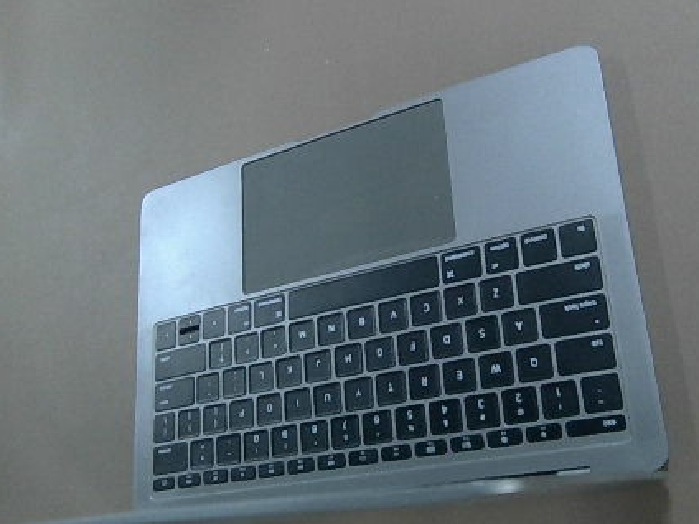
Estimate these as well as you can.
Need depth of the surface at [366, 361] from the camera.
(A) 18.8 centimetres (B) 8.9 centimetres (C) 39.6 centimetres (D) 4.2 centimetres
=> C
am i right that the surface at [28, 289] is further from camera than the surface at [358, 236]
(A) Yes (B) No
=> A
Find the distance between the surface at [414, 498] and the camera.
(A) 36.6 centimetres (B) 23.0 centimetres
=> A
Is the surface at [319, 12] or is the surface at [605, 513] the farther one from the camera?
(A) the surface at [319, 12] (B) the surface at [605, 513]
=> A
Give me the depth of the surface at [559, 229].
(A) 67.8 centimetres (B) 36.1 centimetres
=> B
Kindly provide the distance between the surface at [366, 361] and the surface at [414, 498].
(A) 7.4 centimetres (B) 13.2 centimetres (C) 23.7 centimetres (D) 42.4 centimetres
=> A
